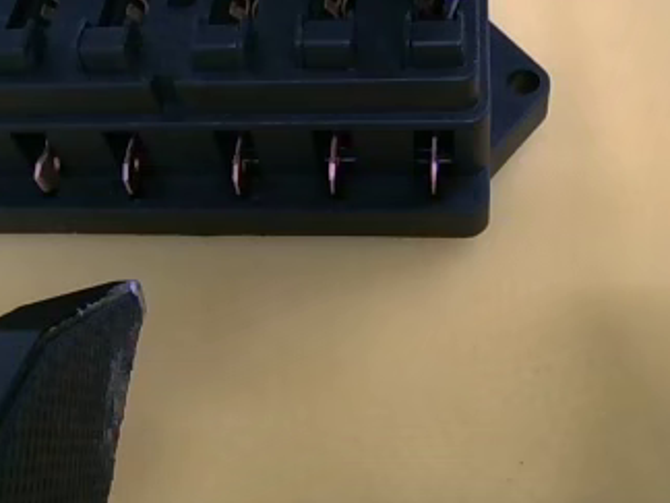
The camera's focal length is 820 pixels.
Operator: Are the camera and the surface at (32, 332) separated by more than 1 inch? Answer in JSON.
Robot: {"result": true}
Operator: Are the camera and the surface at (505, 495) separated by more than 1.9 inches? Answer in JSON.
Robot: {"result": true}
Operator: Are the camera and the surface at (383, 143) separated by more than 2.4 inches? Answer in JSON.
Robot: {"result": true}
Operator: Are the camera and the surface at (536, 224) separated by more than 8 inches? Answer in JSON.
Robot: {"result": false}
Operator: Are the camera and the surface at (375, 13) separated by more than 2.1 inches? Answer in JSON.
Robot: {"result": true}
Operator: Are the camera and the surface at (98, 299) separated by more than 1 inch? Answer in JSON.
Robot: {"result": true}
